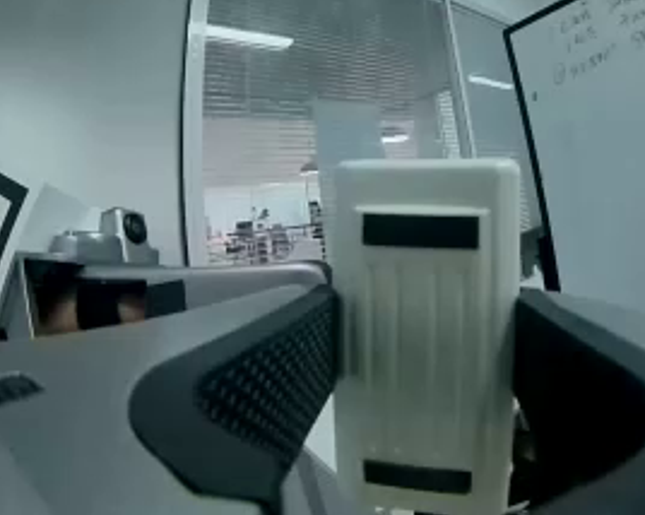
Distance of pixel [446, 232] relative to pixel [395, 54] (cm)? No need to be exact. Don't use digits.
One hundred sixty-three centimetres.
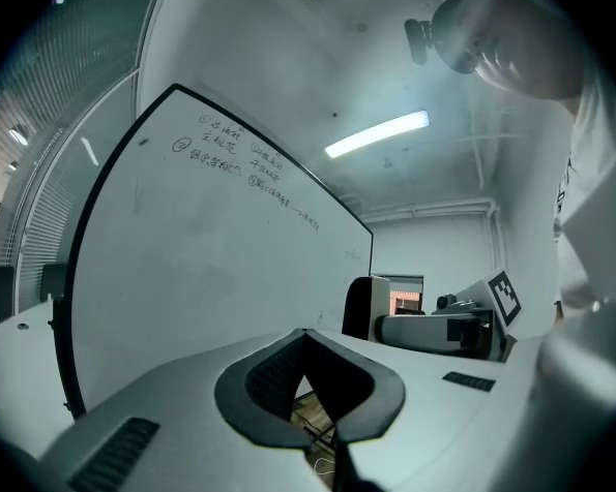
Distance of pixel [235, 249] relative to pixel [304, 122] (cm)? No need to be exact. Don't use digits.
Two hundred seventy-four centimetres.
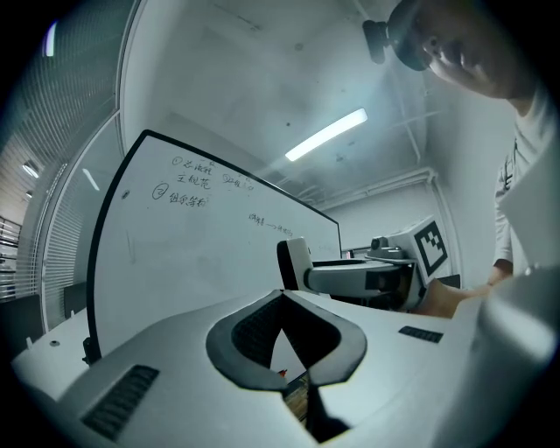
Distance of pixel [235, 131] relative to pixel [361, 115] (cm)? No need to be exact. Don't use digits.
Two hundred nineteen centimetres.
